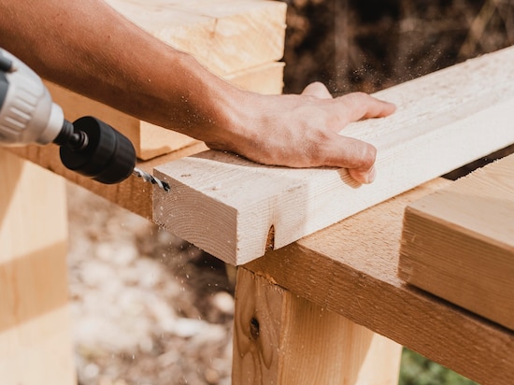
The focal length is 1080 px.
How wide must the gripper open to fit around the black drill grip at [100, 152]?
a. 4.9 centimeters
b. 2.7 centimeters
a
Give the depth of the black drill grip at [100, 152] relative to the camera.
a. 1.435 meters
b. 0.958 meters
b
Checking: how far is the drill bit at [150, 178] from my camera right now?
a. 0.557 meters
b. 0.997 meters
b
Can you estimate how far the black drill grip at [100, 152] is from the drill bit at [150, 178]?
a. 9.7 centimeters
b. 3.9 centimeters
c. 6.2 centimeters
c
